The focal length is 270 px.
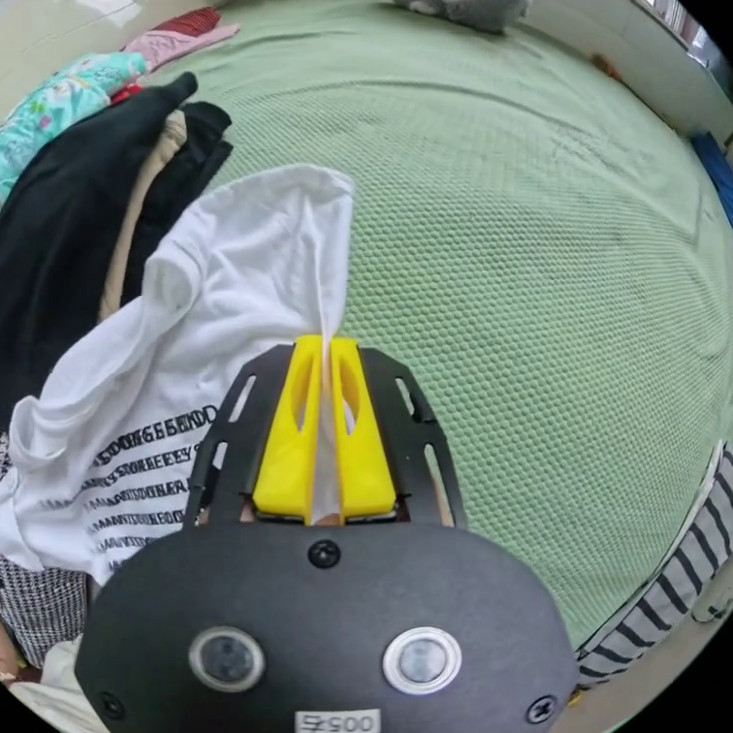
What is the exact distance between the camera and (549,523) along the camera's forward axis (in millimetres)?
171

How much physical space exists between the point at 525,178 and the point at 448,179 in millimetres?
89

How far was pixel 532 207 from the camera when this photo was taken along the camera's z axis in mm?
199

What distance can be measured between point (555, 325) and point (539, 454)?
3.95 inches

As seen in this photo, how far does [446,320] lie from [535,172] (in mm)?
204

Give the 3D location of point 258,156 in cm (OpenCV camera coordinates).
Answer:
(-10.2, -20.8, 20.2)

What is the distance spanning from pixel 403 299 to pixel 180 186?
21.7cm

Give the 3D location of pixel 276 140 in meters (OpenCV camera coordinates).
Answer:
(-0.086, -0.231, 0.204)

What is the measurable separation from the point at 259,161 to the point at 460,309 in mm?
233

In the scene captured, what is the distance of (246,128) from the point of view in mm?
206

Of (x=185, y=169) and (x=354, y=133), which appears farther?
(x=354, y=133)

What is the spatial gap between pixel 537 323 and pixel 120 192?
33.1 centimetres

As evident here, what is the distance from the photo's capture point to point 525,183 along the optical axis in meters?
0.203

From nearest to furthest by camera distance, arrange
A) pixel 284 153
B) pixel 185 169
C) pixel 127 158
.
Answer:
1. pixel 127 158
2. pixel 185 169
3. pixel 284 153

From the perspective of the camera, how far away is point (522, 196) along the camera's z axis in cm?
20.1

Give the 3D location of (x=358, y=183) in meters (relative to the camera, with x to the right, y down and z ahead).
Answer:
(-0.003, -0.156, 0.199)

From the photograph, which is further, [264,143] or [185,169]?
[264,143]

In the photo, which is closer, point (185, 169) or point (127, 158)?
point (127, 158)

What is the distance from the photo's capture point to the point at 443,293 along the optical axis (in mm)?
193

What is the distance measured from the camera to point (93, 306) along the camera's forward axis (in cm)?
12.9

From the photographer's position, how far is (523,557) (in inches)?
6.59

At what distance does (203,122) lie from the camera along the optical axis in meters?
0.157

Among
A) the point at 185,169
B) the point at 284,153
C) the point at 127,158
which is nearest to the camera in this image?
the point at 127,158
